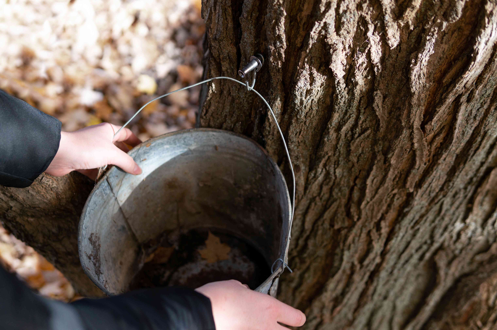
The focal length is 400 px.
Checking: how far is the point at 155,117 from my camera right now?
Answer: Roughly 79.3 cm.
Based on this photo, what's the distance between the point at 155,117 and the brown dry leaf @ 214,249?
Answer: Best guess: 32.4 cm.
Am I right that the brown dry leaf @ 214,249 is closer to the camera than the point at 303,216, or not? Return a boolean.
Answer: False
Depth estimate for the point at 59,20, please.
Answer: Close to 80.9 cm.
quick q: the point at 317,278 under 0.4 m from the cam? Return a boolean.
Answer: False
